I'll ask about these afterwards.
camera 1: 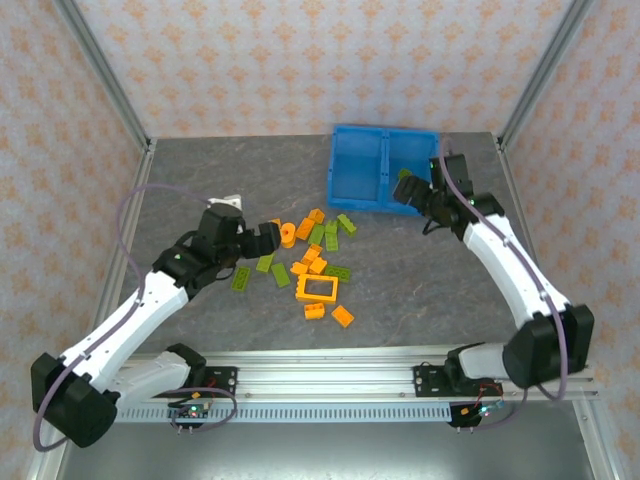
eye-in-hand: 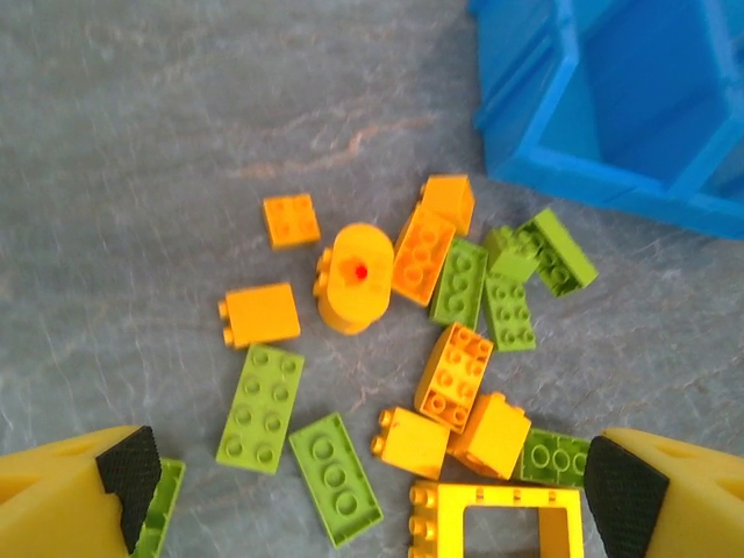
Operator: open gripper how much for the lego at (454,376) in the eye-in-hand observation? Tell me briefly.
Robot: Roughly 37 mm.
